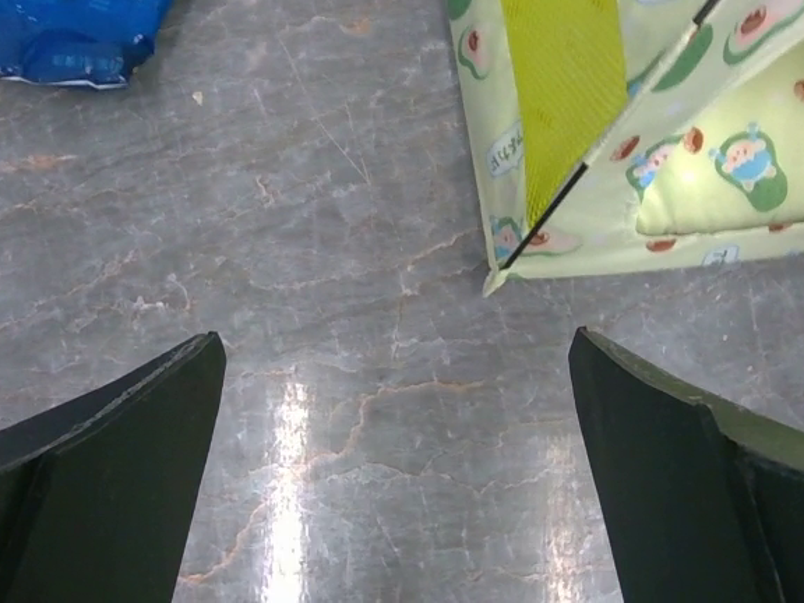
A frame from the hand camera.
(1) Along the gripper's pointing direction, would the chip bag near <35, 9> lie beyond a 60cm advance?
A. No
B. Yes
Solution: A. No
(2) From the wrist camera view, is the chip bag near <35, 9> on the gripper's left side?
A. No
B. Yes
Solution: B. Yes
